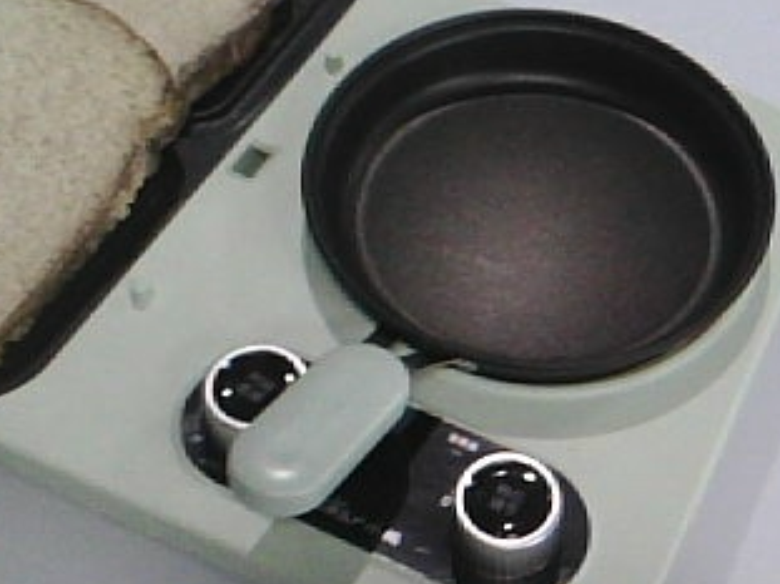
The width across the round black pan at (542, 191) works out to 6 inches.
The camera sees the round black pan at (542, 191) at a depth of 18 inches.
